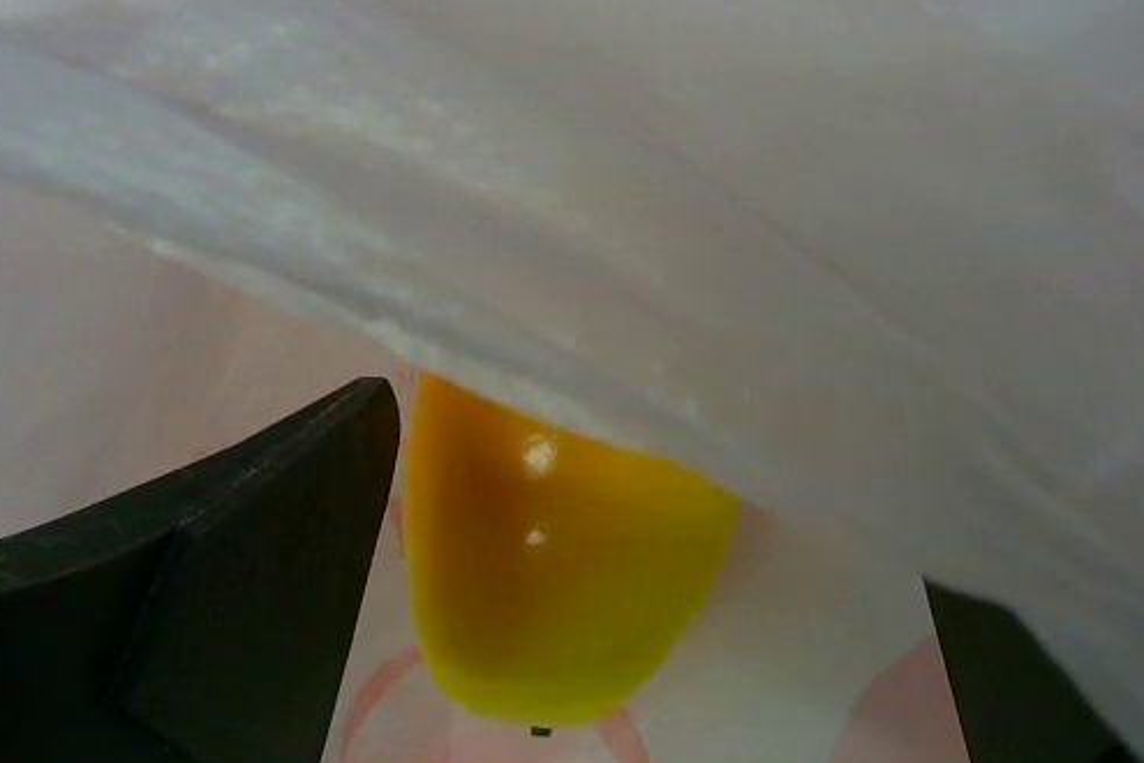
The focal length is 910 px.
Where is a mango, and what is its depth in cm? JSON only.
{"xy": [569, 588], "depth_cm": 16.4}
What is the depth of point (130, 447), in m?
0.23
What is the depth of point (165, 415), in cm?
23.0
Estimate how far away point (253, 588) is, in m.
0.10
